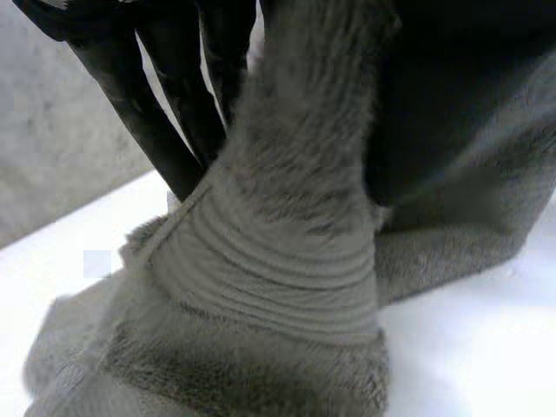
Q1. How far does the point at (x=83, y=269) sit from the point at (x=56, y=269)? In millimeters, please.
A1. About 45 millimeters, straight-line.

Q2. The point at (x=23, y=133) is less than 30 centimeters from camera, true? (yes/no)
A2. No

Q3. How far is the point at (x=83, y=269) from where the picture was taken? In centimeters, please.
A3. 43.5 centimeters or so.

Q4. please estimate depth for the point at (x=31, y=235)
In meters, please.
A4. I'd estimate 0.541 meters.

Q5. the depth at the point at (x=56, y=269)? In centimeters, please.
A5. Maybe 44.8 centimeters.

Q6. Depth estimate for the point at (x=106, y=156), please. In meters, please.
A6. It's 0.612 meters away.

